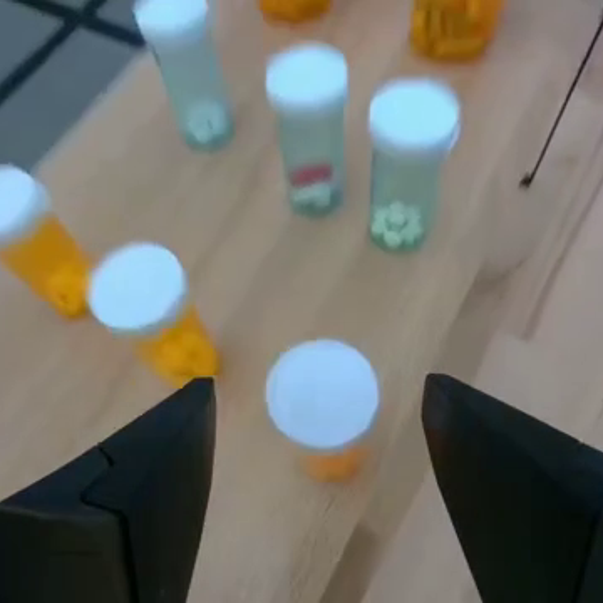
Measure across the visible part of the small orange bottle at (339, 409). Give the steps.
Physical size ≈ 2.5 cm
Edges: (270, 416), (379, 406)
Size in pixels = √((379 − 270)² + (416 − 406)²) = 109 px
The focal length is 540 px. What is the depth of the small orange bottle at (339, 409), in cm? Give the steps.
Distance = focal length × physical size / size in pixels = 540 × 2.5 / 109 = 12.4 cm
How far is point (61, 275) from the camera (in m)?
0.20
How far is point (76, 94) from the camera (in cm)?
166.1
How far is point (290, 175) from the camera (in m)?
0.21
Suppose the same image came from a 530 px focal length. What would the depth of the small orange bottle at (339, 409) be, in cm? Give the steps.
Distance = focal length × physical size / size in pixels = 530 × 2.5 / 109 = 12.2 cm
